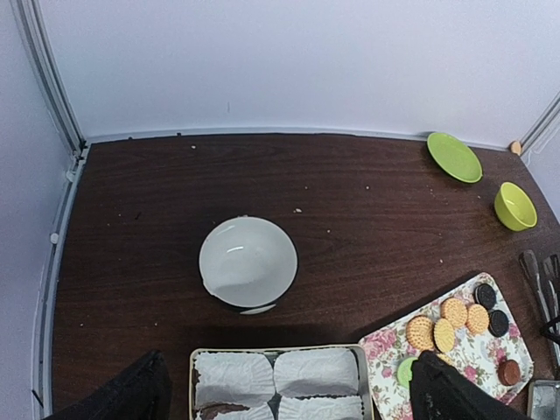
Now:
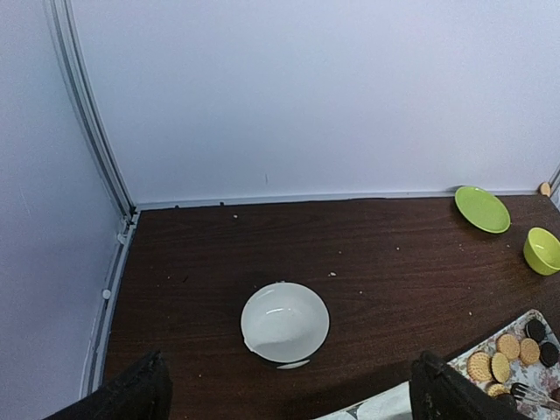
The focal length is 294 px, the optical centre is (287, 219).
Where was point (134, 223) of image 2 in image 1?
[84, 158]
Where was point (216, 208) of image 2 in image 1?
[173, 139]
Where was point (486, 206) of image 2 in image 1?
[458, 155]
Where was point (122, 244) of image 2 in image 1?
[70, 182]
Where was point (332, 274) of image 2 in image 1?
[298, 210]
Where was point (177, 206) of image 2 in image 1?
[130, 138]
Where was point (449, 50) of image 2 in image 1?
out of view
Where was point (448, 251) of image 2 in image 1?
[419, 195]
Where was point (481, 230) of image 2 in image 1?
[453, 178]
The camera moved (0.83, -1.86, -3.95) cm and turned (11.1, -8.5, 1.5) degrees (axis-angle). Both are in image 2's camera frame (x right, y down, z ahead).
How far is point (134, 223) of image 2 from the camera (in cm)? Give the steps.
In image 1: (84, 158)
Lens distortion: too large to triangulate
Estimated depth ≈ 55.2 cm
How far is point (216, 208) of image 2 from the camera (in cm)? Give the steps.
In image 1: (173, 139)
Lens distortion: too large to triangulate
Estimated depth ≈ 57.6 cm
